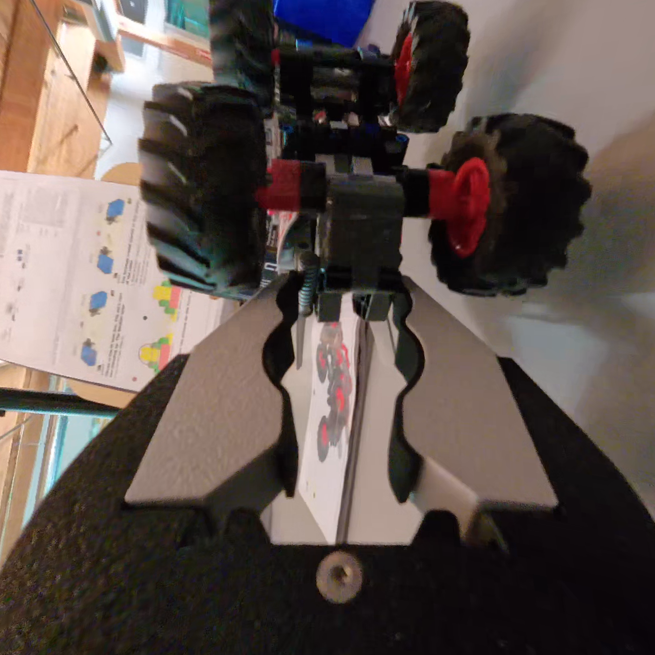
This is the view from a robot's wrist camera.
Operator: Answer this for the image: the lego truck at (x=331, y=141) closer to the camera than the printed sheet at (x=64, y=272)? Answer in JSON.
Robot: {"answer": true}
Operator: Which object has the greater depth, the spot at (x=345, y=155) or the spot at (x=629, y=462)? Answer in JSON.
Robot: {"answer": "spot at (x=345, y=155)"}
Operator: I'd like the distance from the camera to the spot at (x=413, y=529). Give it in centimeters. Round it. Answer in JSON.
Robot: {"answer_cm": 20}
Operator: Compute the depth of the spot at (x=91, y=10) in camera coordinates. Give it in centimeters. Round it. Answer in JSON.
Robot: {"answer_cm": 470}
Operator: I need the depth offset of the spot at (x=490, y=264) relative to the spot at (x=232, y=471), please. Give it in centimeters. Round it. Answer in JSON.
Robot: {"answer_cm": 4}
